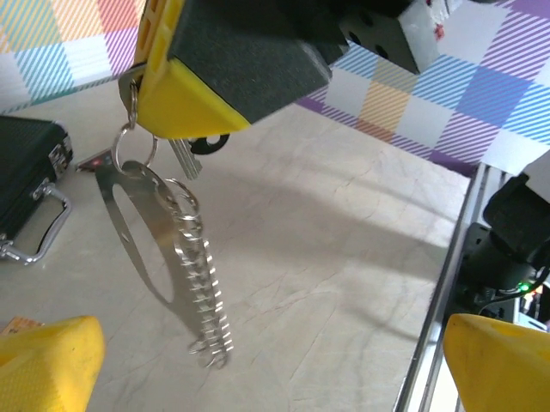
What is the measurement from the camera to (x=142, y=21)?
4.88 inches

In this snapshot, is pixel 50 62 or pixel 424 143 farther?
pixel 424 143

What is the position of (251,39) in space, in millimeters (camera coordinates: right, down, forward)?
(-6, -50, 100)

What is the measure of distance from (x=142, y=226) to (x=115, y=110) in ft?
1.001

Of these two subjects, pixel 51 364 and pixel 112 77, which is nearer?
pixel 51 364

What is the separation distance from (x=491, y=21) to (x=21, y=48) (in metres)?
0.789

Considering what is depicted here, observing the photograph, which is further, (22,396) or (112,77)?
(112,77)

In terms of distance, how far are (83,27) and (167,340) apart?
621mm

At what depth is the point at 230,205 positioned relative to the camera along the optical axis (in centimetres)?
47.7

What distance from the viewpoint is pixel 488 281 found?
409mm

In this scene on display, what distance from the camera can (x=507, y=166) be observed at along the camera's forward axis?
64.8cm

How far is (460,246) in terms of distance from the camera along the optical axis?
1.568ft

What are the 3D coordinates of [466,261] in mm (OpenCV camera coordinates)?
(259, 72, 442)

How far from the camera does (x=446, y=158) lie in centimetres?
70.3

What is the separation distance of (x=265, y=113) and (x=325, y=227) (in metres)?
0.367

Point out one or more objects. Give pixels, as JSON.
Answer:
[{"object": "keys", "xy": [202, 292]}]

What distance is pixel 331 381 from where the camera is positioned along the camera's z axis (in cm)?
31.9

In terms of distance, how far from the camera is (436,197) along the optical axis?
561 millimetres
